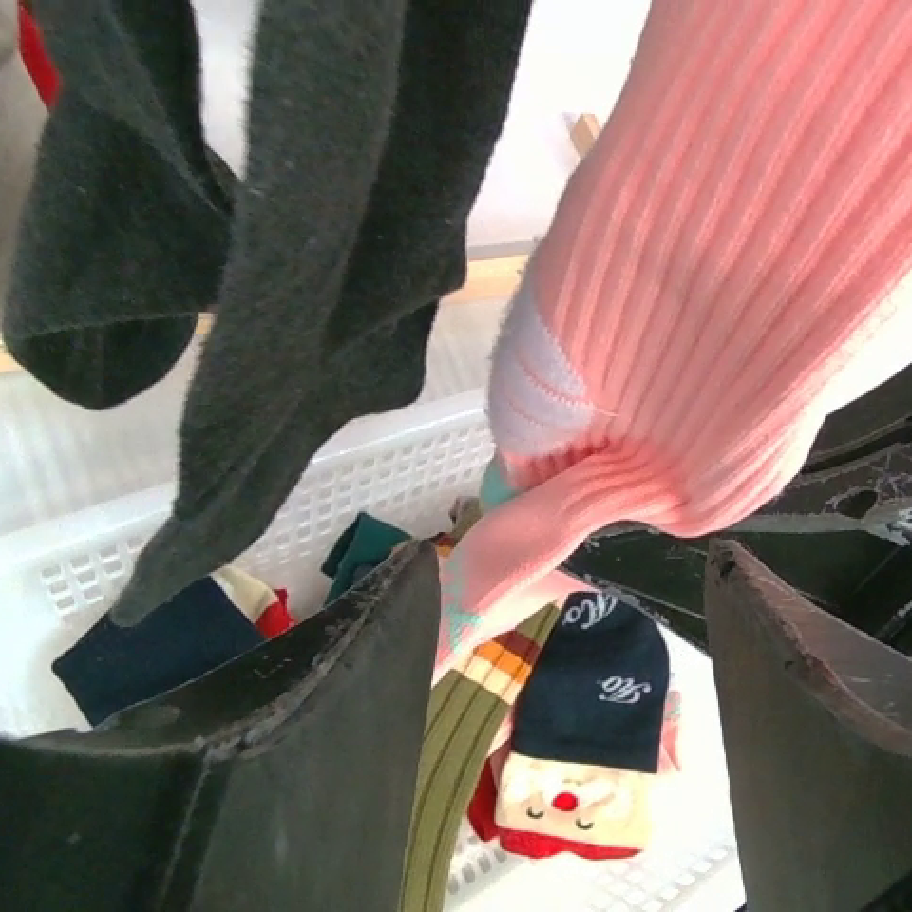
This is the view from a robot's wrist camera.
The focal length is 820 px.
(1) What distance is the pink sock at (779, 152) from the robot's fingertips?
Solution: about 8 cm
